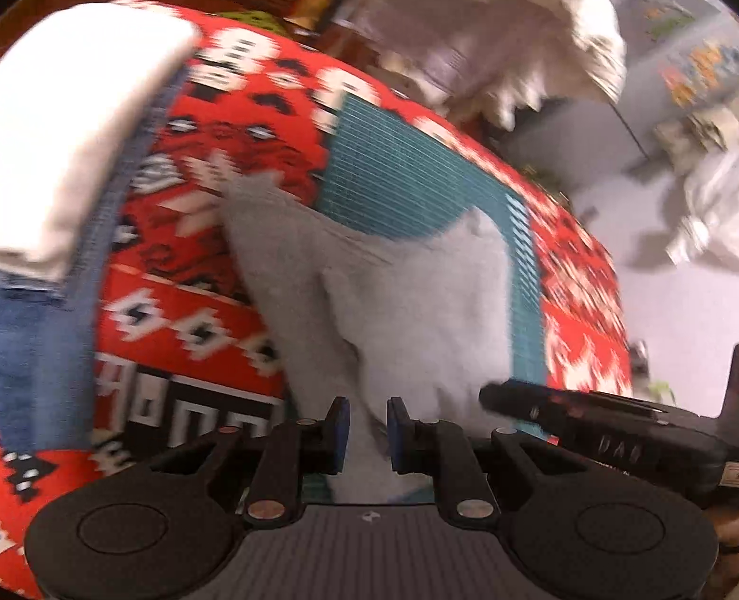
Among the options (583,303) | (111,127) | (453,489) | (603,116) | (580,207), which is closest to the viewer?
(453,489)

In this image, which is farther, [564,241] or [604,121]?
[604,121]

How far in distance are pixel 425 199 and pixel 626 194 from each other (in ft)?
5.188

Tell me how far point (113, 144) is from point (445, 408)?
0.931 feet

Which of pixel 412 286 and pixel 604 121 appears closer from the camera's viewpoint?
pixel 412 286

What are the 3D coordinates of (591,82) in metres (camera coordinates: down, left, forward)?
(-0.487, -0.479, 0.550)

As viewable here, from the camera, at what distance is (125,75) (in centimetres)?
14.2

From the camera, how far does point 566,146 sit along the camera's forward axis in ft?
4.294

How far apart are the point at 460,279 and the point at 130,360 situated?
0.259 meters

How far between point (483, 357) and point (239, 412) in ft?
0.651

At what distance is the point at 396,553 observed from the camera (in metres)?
0.046

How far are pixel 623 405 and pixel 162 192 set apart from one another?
0.329 meters

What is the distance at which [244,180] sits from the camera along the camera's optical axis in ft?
0.745

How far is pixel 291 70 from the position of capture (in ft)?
1.004

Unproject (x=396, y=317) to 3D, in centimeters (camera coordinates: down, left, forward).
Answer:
(1.2, -1.9, 25.3)

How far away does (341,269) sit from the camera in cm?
24.0

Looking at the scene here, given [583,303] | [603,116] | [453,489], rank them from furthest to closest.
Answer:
[603,116] > [583,303] > [453,489]

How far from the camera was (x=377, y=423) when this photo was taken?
220mm

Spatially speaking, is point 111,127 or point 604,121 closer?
point 111,127

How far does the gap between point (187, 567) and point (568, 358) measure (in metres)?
0.469

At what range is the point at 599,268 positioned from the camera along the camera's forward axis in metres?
0.559

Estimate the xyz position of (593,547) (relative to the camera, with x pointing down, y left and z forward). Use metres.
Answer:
(0.041, -0.038, 0.039)

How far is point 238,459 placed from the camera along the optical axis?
80mm
